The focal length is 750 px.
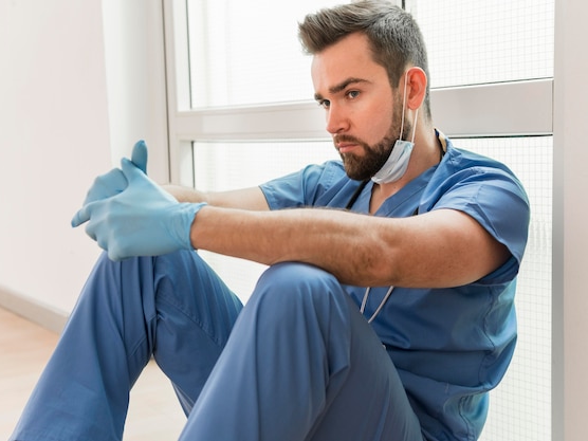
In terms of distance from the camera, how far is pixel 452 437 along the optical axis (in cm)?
127

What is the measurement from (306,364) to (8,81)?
2.48 meters

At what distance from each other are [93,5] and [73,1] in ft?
0.51

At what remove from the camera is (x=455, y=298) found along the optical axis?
1242 mm

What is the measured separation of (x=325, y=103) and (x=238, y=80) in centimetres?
92

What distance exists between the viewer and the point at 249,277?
2.36m

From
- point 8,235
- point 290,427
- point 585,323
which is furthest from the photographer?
point 8,235

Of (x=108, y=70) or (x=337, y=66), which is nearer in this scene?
(x=337, y=66)

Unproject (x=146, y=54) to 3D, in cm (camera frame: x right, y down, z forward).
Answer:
(-50, -57, 256)

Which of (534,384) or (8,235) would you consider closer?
(534,384)

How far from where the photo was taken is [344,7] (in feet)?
4.62

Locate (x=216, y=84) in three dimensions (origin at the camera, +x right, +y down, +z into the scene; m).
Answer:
(-0.25, -0.44, 2.43)

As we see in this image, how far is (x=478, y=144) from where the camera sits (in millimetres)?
1562

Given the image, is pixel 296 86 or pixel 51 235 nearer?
pixel 296 86

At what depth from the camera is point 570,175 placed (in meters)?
1.26

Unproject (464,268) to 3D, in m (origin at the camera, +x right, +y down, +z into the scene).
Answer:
(0.26, 0.07, 1.14)

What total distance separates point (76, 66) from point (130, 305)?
60.0 inches

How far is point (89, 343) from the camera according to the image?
1271 mm

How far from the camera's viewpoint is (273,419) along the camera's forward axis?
40.3 inches

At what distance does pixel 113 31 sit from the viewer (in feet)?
8.04

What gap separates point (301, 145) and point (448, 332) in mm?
966

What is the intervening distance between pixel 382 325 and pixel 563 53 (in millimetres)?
551

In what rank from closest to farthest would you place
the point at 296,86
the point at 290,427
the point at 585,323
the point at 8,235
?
the point at 290,427
the point at 585,323
the point at 296,86
the point at 8,235
